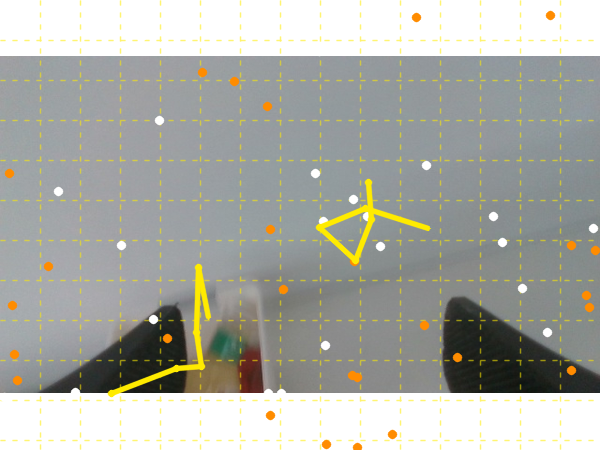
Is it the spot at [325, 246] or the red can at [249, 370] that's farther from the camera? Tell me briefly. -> That would be the spot at [325, 246].
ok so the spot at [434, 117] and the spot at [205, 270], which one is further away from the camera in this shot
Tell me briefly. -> The spot at [205, 270] is further away.
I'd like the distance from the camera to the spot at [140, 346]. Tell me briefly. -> Estimated at 93 millimetres.
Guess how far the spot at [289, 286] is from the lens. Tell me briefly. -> Its depth is about 647 millimetres.
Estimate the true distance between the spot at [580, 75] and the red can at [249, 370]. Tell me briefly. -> 514 millimetres
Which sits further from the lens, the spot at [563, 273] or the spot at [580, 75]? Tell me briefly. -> The spot at [563, 273] sits farther back.
